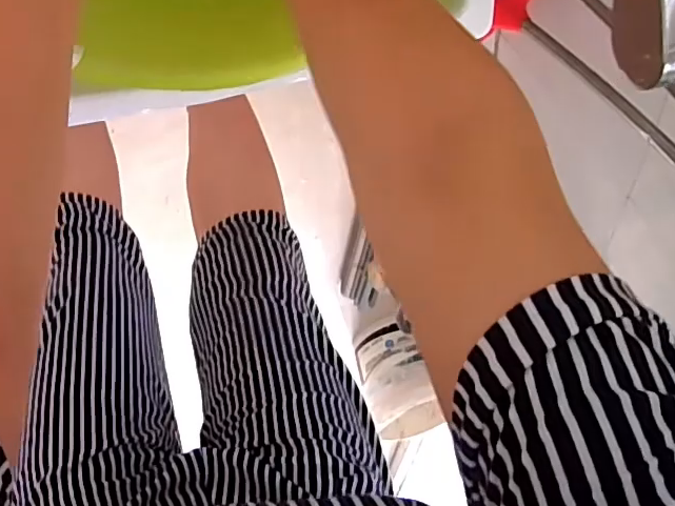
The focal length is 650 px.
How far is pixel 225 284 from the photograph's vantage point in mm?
674

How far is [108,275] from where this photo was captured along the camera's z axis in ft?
2.09

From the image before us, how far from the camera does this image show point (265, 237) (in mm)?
694

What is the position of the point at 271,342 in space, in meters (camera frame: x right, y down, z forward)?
(-0.063, 0.089, 0.641)

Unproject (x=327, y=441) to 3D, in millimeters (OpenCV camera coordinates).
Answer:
(-1, 175, 587)

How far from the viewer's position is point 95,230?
649 millimetres

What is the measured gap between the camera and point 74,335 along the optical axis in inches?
22.87

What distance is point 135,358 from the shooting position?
0.61m

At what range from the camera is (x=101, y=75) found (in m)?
0.41

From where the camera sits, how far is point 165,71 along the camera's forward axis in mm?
426

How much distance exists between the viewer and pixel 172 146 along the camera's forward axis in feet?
3.50
